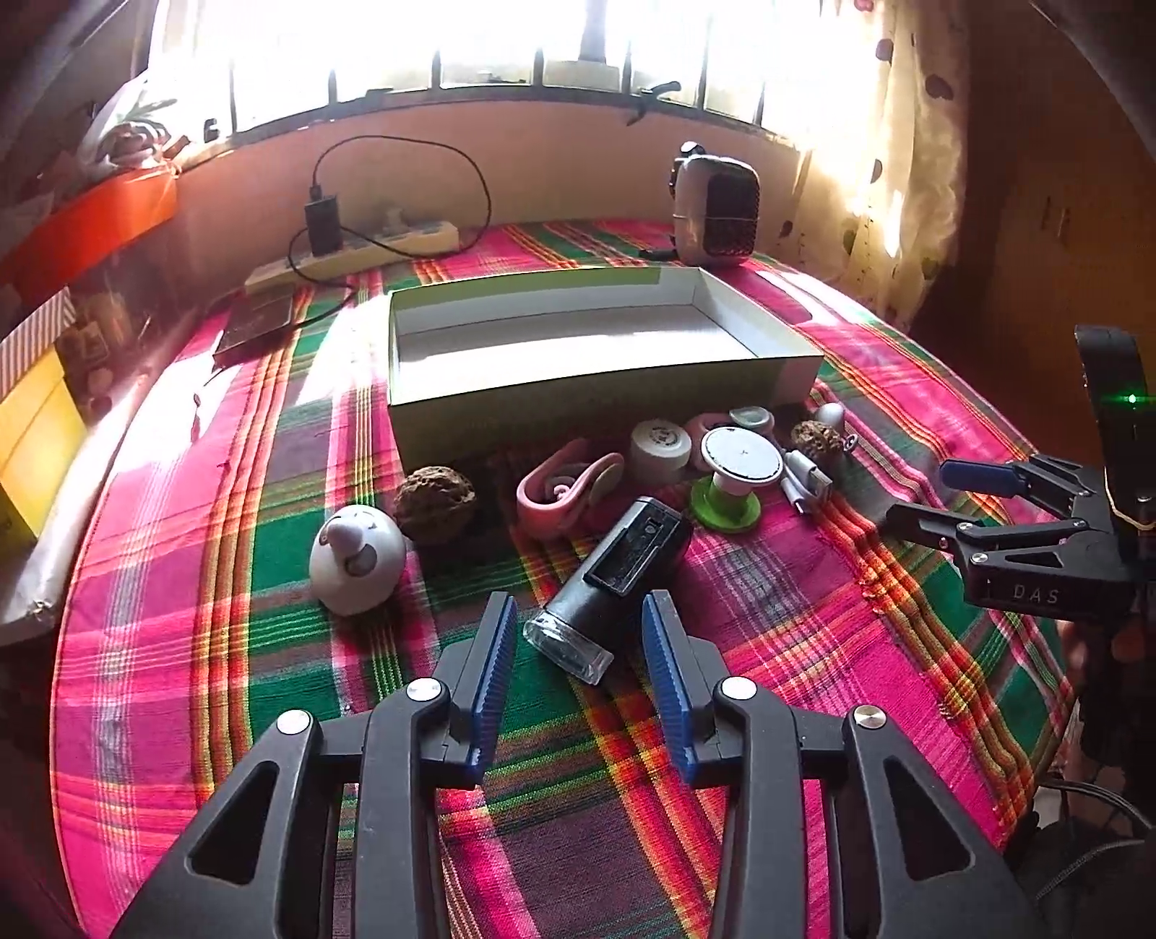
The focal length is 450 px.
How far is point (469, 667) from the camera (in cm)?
8.4
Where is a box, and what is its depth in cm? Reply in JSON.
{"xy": [499, 360], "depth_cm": 26.1}
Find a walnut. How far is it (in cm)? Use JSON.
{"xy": [435, 503], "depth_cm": 15.2}
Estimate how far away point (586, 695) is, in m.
0.130
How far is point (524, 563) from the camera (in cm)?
16.3
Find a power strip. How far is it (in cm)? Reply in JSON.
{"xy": [439, 236], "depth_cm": 42.8}
